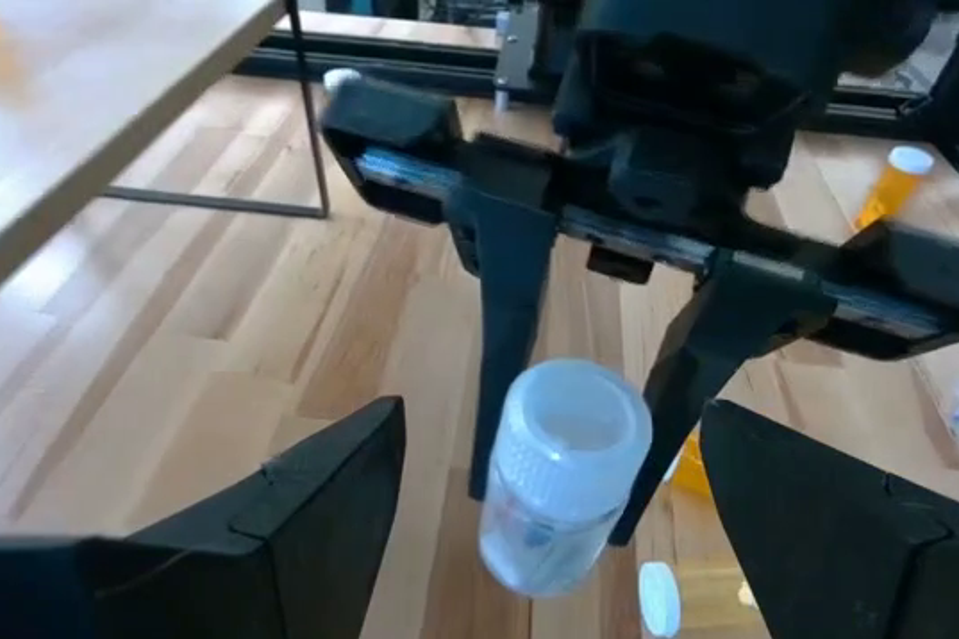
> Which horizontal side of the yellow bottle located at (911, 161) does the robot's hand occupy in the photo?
left
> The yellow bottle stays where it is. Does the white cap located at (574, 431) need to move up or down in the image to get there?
up
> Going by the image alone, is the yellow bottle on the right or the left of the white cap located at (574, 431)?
right
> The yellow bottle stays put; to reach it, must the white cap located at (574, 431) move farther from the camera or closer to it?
farther
